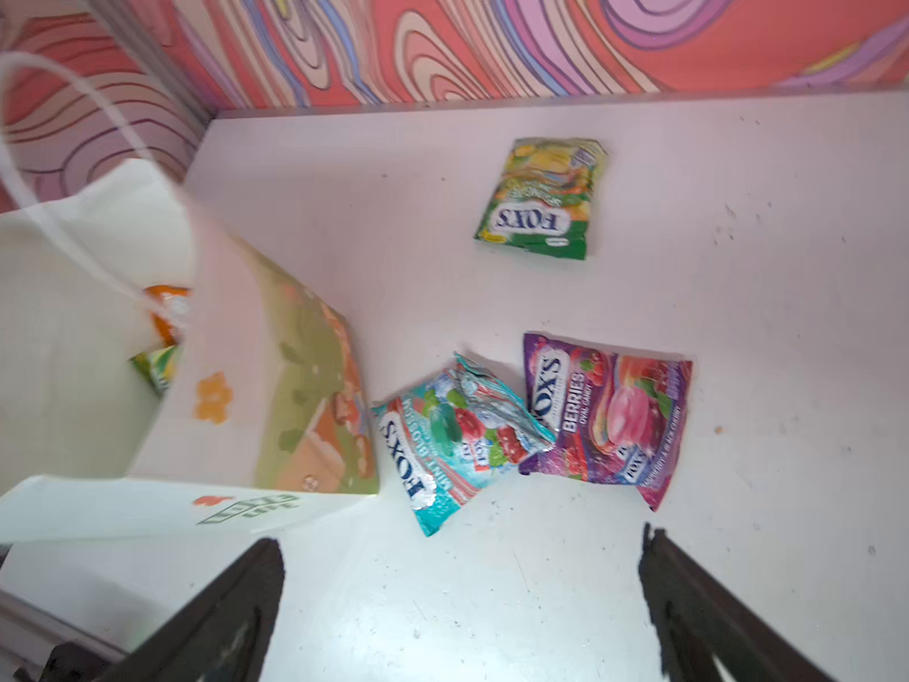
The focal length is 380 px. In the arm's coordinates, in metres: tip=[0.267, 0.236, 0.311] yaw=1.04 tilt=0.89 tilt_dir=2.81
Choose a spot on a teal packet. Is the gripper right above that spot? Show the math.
Teal packet: at (450, 436)
Where the gripper would land: (526, 522)
Gap right in the picture ≈ -0.060 m
Gap up in the picture ≈ 0.069 m
Picture right, in the arm's axes = (cos(yaw), sin(yaw)) = (cos(1.04), sin(1.04)) = (0.506, 0.862)
Picture up, in the arm's axes = (-sin(yaw), cos(yaw)) = (-0.862, 0.506)
Move = gap right × picture right + gap up × picture up = -0.060 × (0.506, 0.862) + 0.069 × (-0.862, 0.506) = (-0.090, -0.017) m
New position = tip + move = (0.267, 0.236) + (-0.090, -0.017) = (0.177, 0.219) m
Distance to move = √((-0.090)² + (-0.017)²) = 0.092 m
Lined up (within 0.02 m)? 0.092 ≥ 0.02, so no
